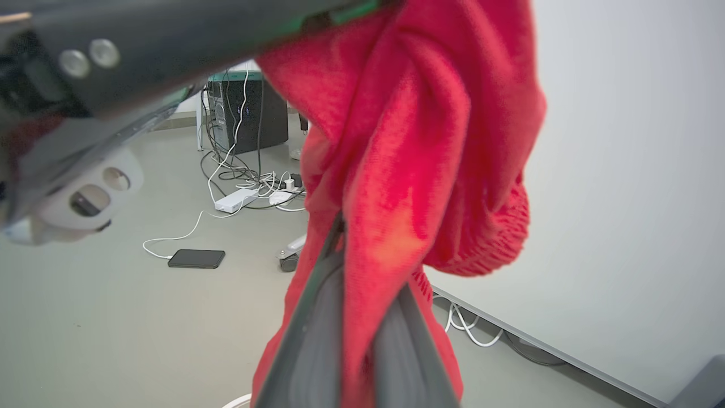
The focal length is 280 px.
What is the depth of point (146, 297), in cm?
77.7
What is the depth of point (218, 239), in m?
1.037
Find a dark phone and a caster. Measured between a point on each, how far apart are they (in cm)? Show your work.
Dark phone: at (190, 258), depth ≈ 93.2 cm
Caster: at (285, 267), depth ≈ 90.2 cm
Gap across the image ≈ 33.6 cm
Depth gap = 93.2 - 90.2 = 3.0 cm
Total distance = √(gap across the image² + depth gap²) = √(33.6² + 3.0²) = 33.7 cm
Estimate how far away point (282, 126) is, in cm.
217.5
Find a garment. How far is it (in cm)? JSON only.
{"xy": [411, 84], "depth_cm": 6.7}
